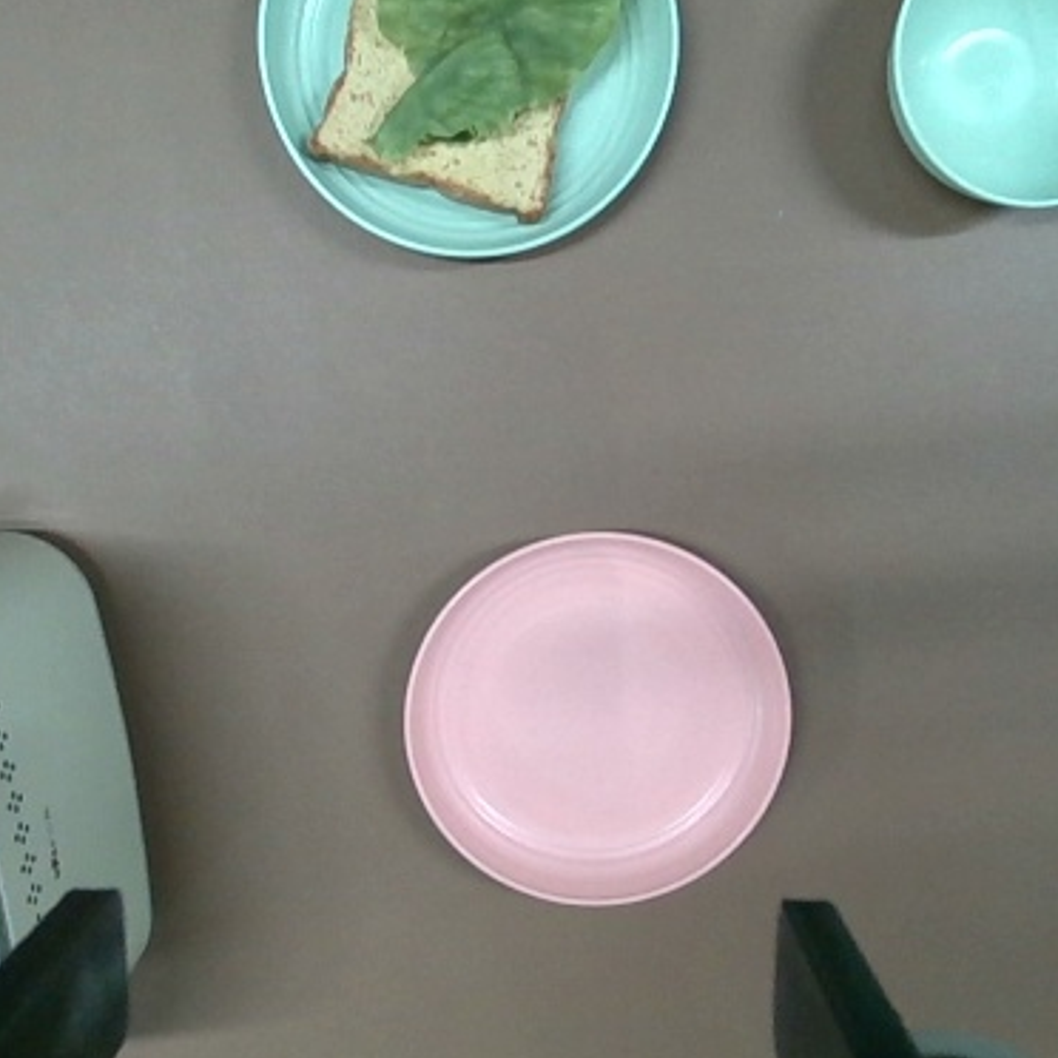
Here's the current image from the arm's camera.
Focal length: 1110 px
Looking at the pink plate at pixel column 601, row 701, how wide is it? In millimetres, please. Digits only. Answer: 201
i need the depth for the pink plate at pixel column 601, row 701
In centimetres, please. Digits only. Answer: 58.6
